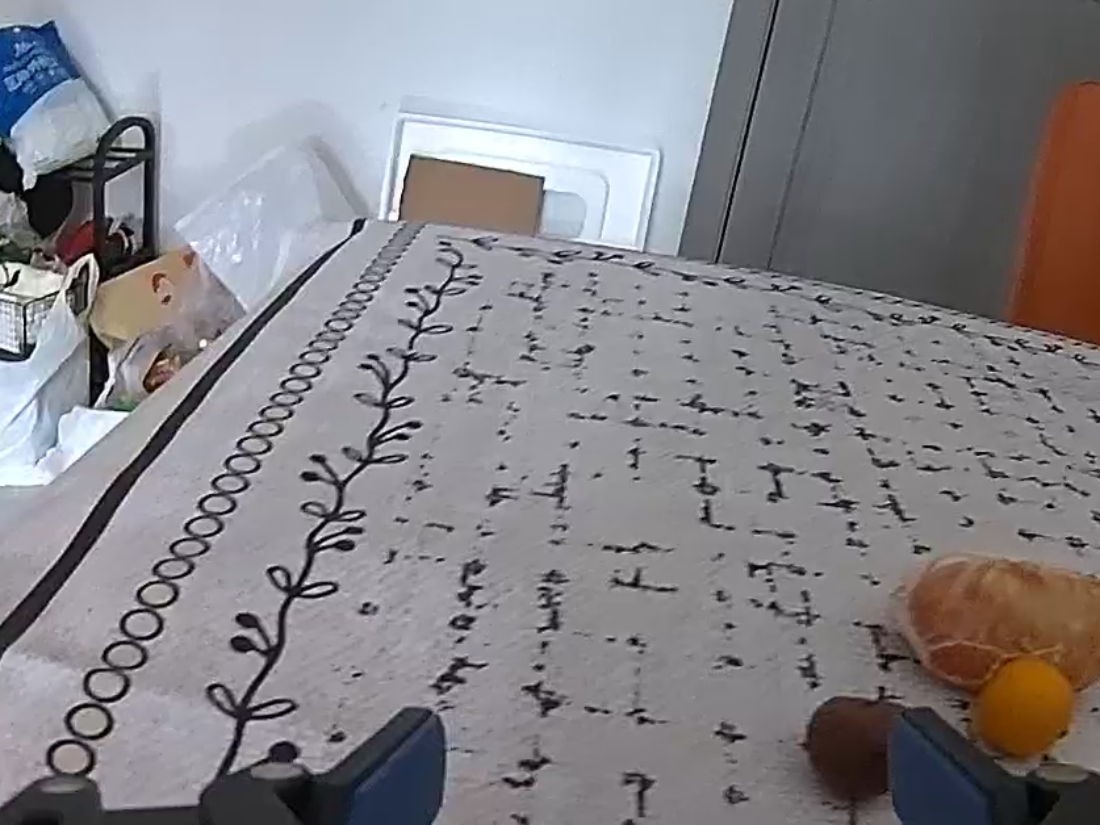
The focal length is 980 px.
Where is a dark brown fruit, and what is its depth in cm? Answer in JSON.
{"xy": [847, 733], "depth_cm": 20.8}
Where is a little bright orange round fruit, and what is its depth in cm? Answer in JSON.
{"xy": [1021, 710], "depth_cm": 22.7}
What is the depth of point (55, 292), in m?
1.27
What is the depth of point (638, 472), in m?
0.31
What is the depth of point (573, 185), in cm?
164.1
